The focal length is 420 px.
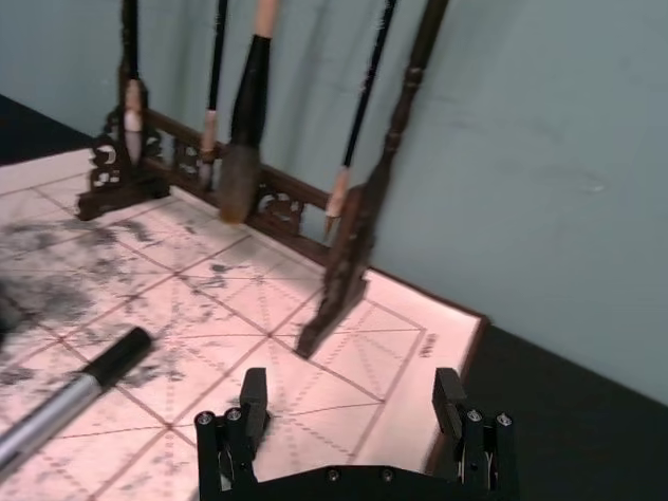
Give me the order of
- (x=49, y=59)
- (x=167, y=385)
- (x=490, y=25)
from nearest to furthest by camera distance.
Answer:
1. (x=167, y=385)
2. (x=490, y=25)
3. (x=49, y=59)

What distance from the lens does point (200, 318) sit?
319 mm

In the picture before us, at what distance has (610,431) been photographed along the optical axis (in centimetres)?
32.3

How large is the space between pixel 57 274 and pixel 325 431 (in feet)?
0.777

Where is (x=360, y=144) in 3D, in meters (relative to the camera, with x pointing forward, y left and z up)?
(0.403, -0.026, 0.103)

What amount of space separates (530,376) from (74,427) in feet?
1.106

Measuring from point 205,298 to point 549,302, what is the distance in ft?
1.016

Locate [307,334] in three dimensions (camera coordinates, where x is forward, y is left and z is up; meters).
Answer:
(0.306, 0.020, -0.062)

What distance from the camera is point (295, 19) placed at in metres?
0.385

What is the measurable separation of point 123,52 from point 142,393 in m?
0.271

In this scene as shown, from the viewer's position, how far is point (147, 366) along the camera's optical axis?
0.273 meters

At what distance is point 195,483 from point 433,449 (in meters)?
0.148

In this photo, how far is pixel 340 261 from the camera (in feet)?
0.978

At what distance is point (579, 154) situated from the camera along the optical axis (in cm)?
33.5

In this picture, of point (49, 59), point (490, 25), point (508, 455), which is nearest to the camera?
point (508, 455)

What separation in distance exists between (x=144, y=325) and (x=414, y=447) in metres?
0.206

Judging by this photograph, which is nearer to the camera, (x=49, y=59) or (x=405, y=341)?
(x=405, y=341)

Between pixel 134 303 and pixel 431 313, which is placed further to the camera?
pixel 431 313

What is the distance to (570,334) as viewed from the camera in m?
0.390

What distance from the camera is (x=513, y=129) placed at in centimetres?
34.7

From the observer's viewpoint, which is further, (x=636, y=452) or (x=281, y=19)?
(x=281, y=19)

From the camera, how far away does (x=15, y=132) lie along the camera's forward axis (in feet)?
1.633

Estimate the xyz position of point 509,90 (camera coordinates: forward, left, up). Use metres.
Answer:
(0.337, -0.143, 0.131)
